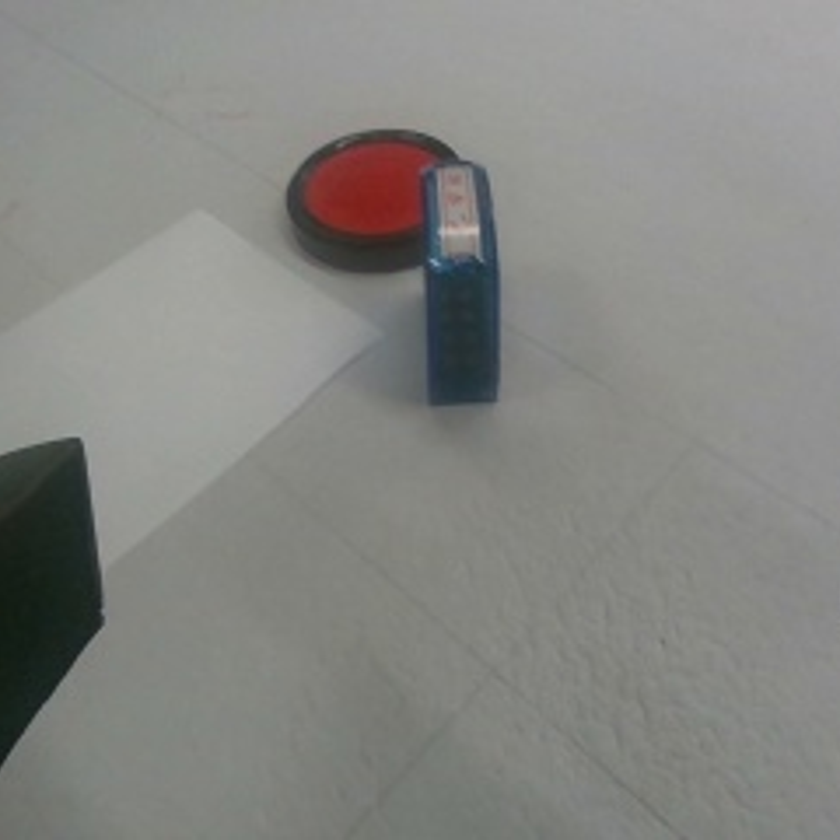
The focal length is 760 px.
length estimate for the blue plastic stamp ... 6.9 cm
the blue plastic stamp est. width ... 1.8 cm
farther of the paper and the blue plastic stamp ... the paper
